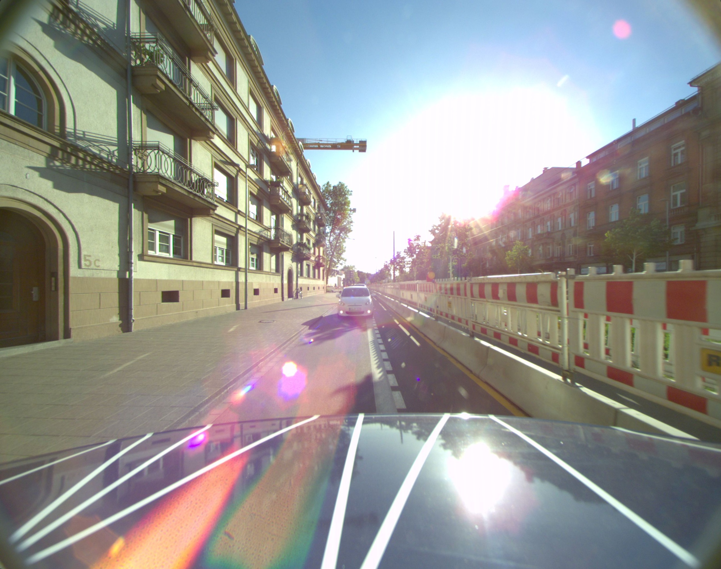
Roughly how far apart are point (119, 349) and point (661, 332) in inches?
358

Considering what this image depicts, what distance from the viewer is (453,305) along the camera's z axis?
5.40 meters

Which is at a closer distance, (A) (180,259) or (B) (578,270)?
(A) (180,259)

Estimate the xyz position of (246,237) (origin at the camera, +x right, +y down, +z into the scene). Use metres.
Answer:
(-6.68, -2.90, 14.66)

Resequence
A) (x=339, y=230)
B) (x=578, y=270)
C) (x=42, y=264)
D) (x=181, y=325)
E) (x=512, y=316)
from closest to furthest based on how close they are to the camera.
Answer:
(x=512, y=316) < (x=42, y=264) < (x=181, y=325) < (x=578, y=270) < (x=339, y=230)

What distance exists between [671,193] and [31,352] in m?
42.0

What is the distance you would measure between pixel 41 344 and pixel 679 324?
398 inches

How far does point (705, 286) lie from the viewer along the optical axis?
21.3 meters

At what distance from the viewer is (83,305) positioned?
248 inches

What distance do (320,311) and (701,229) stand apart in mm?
32202

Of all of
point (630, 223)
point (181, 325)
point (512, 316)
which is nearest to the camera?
point (512, 316)

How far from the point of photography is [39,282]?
568 cm

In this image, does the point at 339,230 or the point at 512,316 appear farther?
the point at 339,230

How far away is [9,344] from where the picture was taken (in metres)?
5.25

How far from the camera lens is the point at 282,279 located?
21229mm

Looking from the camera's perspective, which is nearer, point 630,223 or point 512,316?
point 512,316

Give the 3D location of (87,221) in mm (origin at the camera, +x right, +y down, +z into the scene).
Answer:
(-6920, -1658, 6374)

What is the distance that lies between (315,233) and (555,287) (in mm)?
36726

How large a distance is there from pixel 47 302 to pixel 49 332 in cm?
68

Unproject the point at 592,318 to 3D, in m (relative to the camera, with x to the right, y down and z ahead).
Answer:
(1.98, 0.27, 2.18)

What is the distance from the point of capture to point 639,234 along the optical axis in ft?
43.0

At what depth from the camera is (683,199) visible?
83.4ft

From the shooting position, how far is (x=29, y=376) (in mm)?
4372
